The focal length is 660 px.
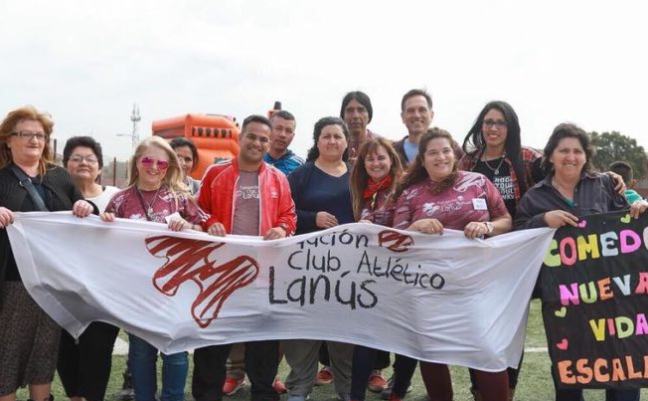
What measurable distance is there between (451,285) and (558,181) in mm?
907

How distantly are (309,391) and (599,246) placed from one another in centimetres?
222

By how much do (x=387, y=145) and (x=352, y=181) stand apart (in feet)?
1.14

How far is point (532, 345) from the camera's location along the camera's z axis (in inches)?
259

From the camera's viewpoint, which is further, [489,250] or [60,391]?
[60,391]

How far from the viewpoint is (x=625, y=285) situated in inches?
149

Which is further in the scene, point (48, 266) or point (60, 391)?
point (60, 391)

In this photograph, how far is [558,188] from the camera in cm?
400

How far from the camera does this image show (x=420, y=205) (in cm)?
412

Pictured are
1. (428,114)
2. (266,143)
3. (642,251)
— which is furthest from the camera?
(428,114)

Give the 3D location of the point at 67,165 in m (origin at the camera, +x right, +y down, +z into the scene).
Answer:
(-1.84, -0.25, 4.73)

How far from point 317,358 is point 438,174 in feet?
5.25

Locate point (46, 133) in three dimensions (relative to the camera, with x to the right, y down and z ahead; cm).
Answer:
(-165, -39, 392)

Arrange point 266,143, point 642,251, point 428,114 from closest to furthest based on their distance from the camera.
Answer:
point 642,251, point 266,143, point 428,114

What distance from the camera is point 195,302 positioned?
413 cm

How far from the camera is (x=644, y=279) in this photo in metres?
3.76

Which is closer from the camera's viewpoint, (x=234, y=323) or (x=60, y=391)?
(x=234, y=323)

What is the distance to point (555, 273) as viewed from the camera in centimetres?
387

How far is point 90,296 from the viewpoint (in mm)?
3988

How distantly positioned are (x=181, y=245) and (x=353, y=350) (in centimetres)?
138

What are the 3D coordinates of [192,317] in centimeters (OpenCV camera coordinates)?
(-82, 73, 409)

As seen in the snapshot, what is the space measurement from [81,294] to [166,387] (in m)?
0.77

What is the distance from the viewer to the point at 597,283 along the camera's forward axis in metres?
3.80
